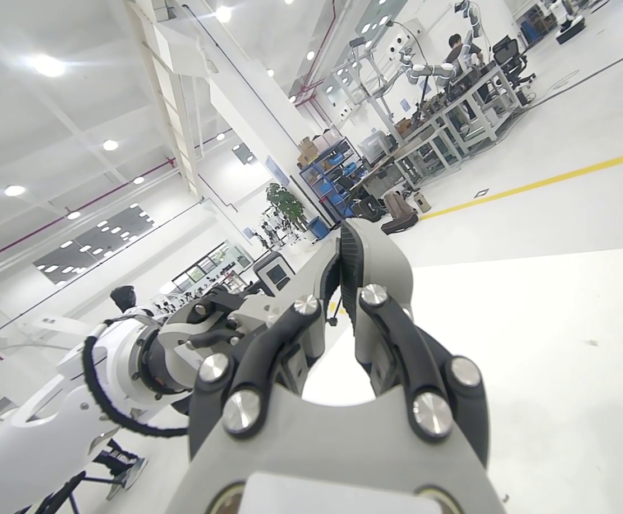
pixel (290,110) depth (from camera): 5.17 metres
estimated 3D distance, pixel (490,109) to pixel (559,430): 4.19 metres
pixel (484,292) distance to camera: 0.46 metres
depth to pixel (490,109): 3.02 metres
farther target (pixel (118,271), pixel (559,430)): Pixel (118,271)
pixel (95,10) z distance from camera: 4.00 metres
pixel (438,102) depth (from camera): 3.35 metres
